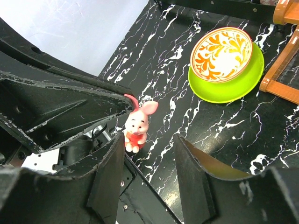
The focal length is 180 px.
So how far away from us is the pink figurine at pixel 137,123 in this picture? Answer in a sentence.
Measured from the camera, the pink figurine at pixel 137,123 is 0.151m away.
does the gripper's pointing line pass within 0.03m of the pink figurine at pixel 137,123
yes
